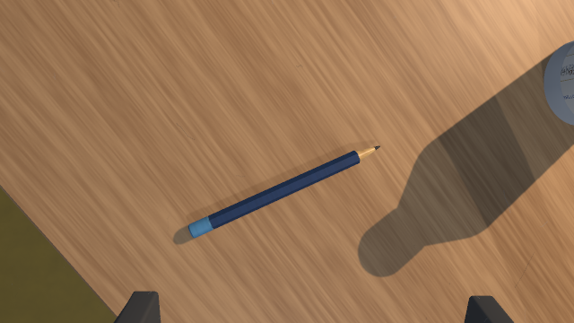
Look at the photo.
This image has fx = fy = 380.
how far away is the pencil at pixel (278,192) from the point at (343,292)
About 9.0 centimeters.

What depth would a depth sensor at the camera report for the pencil at pixel (278,192)?
About 25.3 centimeters.

What is the Euclidean distance between the point at (213,30) and the point at (278,291)?
About 18.3 centimeters.

What's the z-distance of the point at (423,20) from the camera?
About 27.8 centimeters.

From the point at (44,114), how far is the point at (112,15)?
About 7.5 centimeters.

If you measured straight from the point at (340,249) to the point at (423,20) with a ruler, what would you get?
About 17.8 centimeters.

If I'm looking through this camera, how far away is the point at (340,249)?
About 27.2 centimeters.

